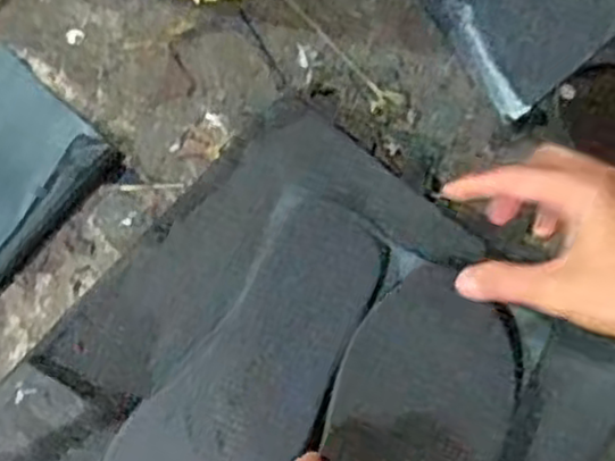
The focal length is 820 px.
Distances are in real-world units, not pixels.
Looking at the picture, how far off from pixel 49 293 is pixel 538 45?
383mm

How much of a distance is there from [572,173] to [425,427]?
0.173m

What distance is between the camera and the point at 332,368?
1.698 feet

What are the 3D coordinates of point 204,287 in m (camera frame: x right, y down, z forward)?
(-0.067, 0.037, 0.524)

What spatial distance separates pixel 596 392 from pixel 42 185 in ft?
1.282

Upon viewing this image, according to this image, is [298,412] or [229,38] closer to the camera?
[298,412]

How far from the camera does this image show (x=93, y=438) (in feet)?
1.583

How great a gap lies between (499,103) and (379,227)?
13.6cm

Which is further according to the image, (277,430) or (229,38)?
(229,38)

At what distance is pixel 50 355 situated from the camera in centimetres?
50.3

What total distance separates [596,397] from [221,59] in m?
0.343

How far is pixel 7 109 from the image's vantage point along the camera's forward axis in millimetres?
579

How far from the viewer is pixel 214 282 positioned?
1.727 feet

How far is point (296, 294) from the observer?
529 mm

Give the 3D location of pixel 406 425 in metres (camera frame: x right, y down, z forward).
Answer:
(0.059, 0.120, 0.511)

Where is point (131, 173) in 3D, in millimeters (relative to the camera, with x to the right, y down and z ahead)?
(-127, -41, 577)

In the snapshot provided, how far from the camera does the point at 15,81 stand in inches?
23.11

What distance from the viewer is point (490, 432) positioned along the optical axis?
51.8 centimetres

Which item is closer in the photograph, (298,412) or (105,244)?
(298,412)

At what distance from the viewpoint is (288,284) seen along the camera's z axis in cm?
53.0

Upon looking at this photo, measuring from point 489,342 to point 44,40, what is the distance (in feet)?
1.254
